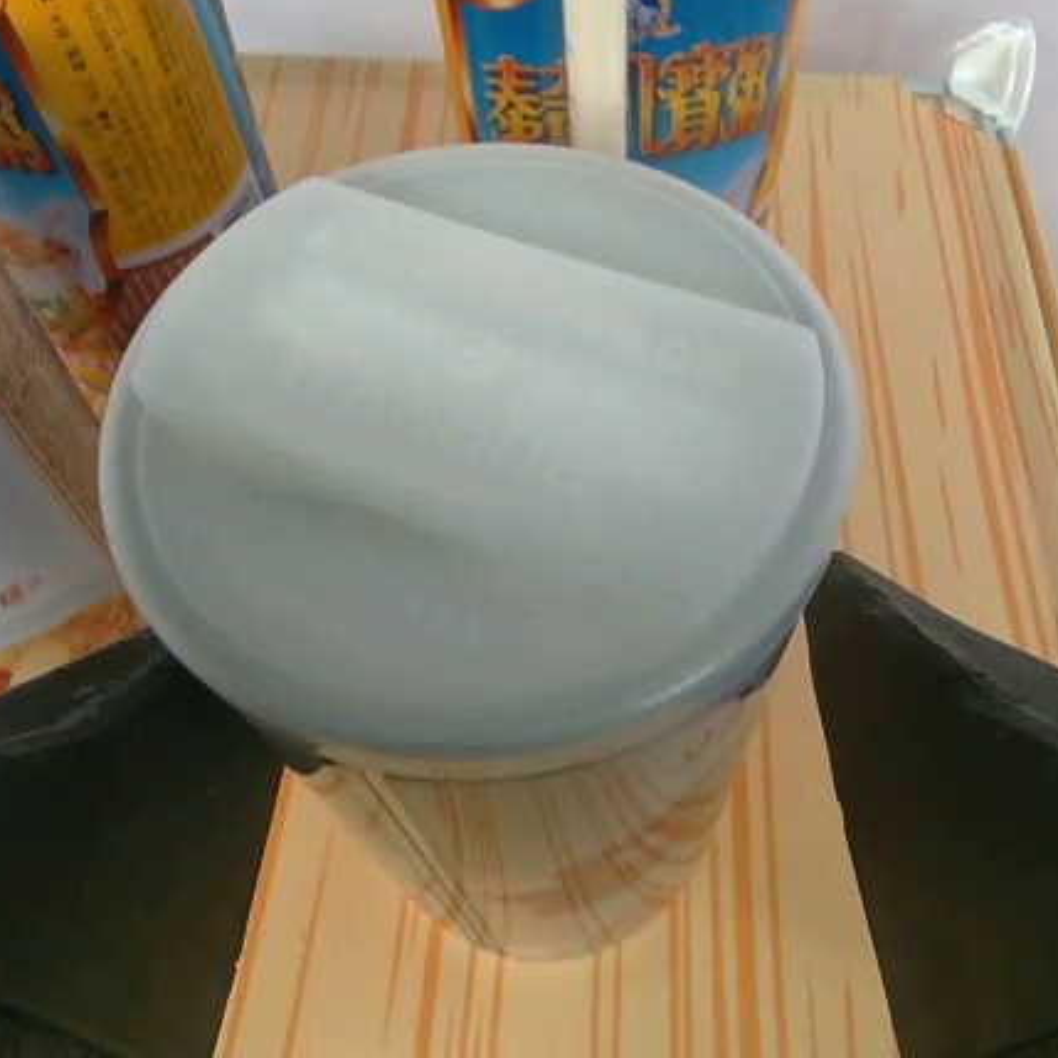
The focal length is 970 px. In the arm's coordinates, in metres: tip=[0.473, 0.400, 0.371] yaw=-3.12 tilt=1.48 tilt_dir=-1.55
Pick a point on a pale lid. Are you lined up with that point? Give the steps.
Pale lid: pixel (477, 477)
Spot straight below the gripper: (557, 574)
Gap right in the picture ≈ -0.007 m
Gap up in the picture ≈ -0.021 m, after correcting for the viewing angle (in raw pixels, the point is above the landing spot)
Picture right, in the arm's axes = (cos(yaw), sin(yaw)) = (cos(-3.12), sin(-3.12)) = (-1.000, -0.022)
Picture up, in the arm's axes = (-sin(yaw), cos(yaw)) = (0.022, -1.000)
Move = gap right · picture right + gap up · picture up = -0.007 · (-1.000, -0.022) + (-0.021) · (0.022, -1.000) = (0.007, 0.021) m
New position = tip + move = (0.473, 0.400) + (0.007, 0.021) = (0.480, 0.421) m
Length of the move = √(0.007² + 0.021²) = 0.022 m
Lined up (within 0.02 m)? 0.022 ≥ 0.02, so no
